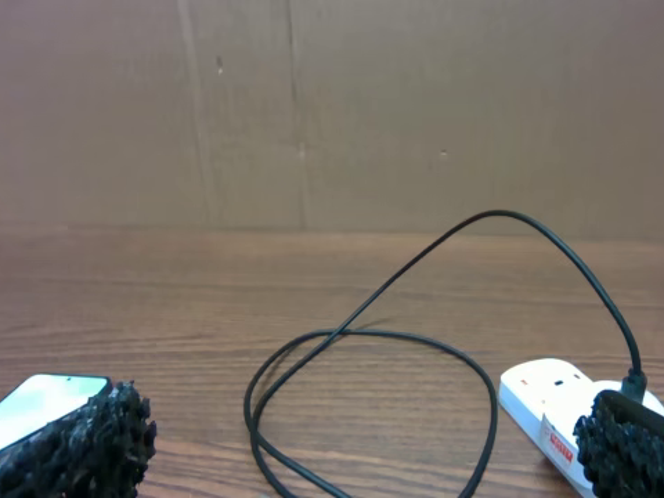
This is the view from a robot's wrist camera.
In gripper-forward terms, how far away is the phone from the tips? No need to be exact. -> 196 mm
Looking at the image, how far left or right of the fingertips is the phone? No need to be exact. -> 255 mm left
